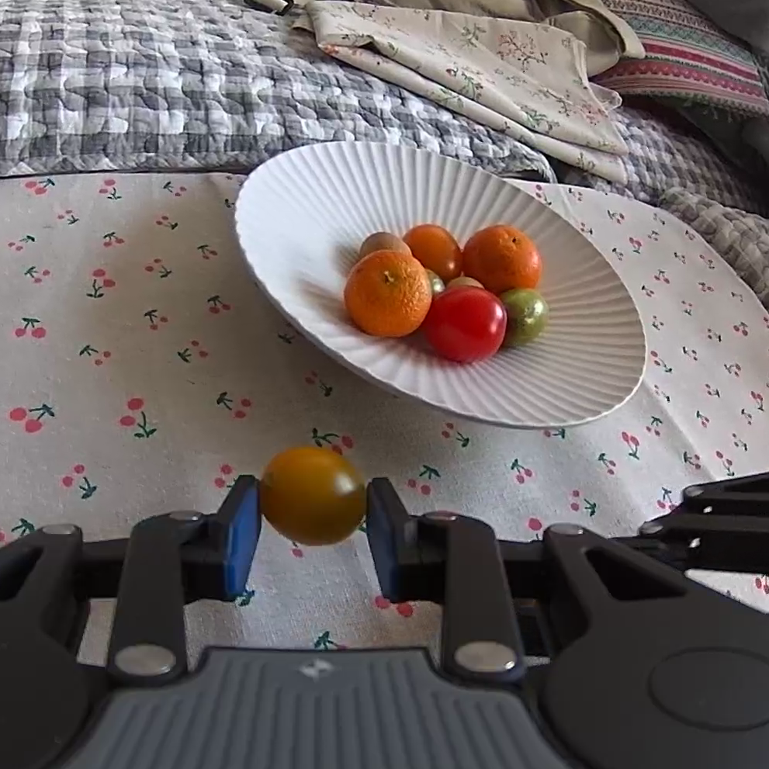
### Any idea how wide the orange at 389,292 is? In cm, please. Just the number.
3.6

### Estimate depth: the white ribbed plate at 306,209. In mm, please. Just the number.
292

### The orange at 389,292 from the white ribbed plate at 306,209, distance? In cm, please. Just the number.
8.6

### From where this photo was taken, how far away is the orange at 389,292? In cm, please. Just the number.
23.0

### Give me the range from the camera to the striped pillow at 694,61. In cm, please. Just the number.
52.8

